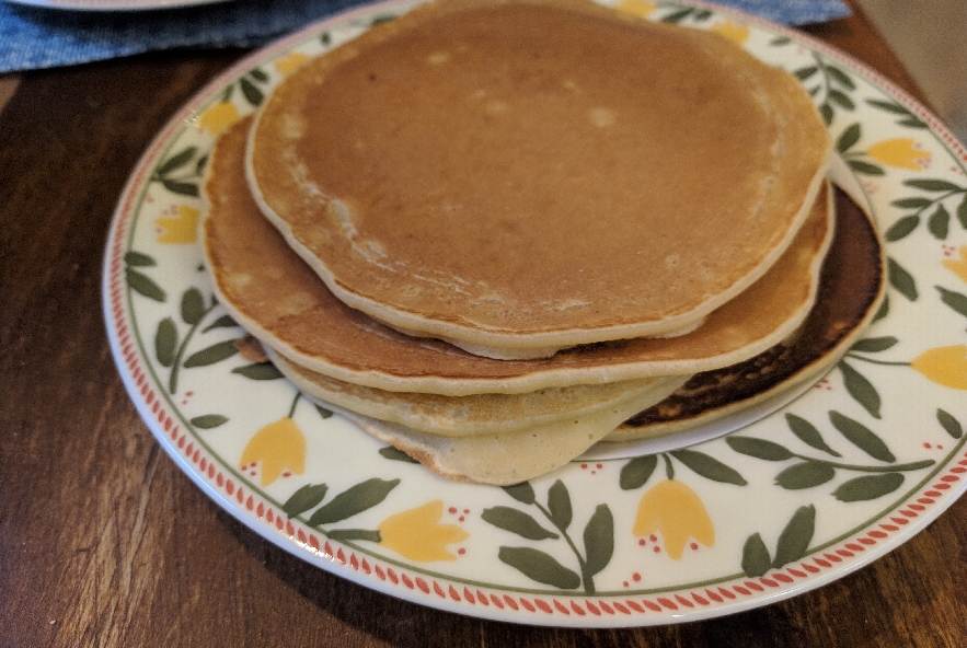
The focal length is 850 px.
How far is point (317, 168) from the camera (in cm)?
23.7
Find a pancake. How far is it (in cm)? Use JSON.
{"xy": [440, 365], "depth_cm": 19.9}
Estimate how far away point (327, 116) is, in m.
0.252
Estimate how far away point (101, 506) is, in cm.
20.6
